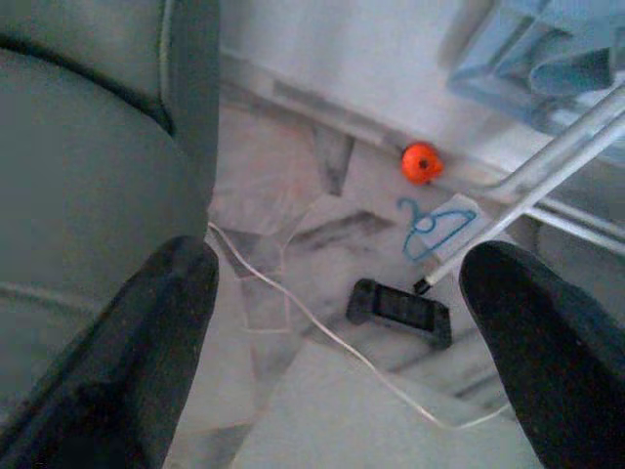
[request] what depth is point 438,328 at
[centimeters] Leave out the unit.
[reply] 77.2
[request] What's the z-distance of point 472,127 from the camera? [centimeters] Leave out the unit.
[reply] 86.4
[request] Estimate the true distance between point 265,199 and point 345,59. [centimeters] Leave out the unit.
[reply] 34.4
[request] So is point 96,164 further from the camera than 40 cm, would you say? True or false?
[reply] False
